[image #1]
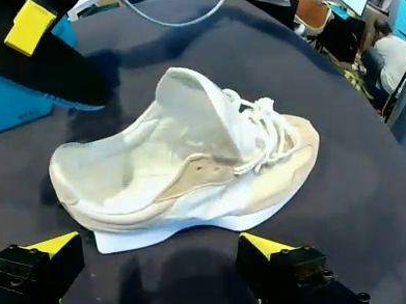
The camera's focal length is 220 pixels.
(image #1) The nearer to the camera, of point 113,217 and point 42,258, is point 42,258.
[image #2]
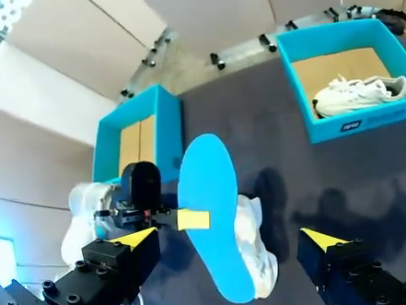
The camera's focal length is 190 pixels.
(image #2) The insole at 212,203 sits 24.1cm from the camera.
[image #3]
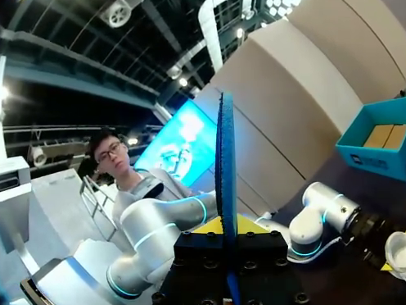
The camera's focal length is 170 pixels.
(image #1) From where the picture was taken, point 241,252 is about 11.0cm away.
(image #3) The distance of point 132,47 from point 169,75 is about 234.3cm.
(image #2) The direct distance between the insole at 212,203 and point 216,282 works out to 12.9cm.
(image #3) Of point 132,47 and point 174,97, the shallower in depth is point 132,47.
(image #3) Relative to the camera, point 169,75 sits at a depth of 729.2cm.
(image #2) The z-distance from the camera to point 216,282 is 24.3cm.
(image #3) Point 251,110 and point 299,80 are 63.5cm apart.
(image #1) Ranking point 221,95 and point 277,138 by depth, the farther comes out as point 277,138.
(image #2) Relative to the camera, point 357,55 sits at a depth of 43.7cm.
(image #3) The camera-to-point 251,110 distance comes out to 182.1cm.
